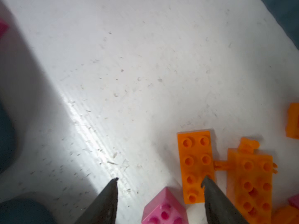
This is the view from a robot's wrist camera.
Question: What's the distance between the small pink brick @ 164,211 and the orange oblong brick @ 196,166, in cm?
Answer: ~4.7 cm

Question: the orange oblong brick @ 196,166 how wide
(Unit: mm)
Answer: Something like 32 mm.

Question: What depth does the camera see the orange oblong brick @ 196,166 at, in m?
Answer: Around 0.133 m.

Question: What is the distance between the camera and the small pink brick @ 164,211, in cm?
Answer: Close to 12.5 cm.

